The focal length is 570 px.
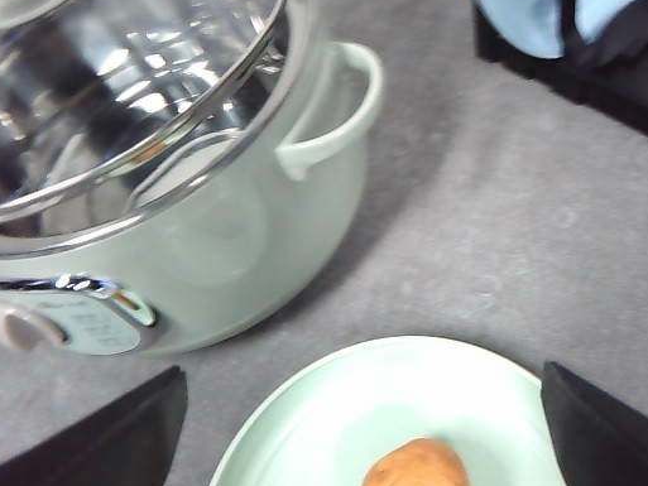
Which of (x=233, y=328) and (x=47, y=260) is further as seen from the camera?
(x=233, y=328)

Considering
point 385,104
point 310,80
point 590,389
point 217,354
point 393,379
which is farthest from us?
point 385,104

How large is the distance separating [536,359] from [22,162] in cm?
34.5

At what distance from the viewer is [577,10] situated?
1.169ft

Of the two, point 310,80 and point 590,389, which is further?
point 310,80

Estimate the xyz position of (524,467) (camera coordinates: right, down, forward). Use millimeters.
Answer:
(97, 109, 272)

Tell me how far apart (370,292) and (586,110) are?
19.3 centimetres

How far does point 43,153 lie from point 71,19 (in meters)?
0.091

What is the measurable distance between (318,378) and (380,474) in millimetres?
74

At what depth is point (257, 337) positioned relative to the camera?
35.8cm

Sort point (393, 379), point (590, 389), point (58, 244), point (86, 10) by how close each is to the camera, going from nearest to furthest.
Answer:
point (590, 389), point (58, 244), point (393, 379), point (86, 10)

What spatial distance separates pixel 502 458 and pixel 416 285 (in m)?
0.110

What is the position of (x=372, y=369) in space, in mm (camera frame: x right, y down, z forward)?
(26, 69, 308)

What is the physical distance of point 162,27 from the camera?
40.0 cm

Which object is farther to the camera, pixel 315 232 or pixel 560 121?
pixel 560 121

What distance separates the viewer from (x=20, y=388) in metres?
0.386

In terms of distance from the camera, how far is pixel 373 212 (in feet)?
1.255

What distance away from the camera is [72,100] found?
41.3cm

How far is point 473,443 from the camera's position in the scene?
0.285 meters

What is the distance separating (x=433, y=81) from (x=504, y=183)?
4.42 inches

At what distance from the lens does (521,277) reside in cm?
32.8

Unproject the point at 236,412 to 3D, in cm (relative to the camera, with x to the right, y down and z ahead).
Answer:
(-5.0, 9.8, 33.6)

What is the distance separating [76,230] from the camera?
0.836 ft
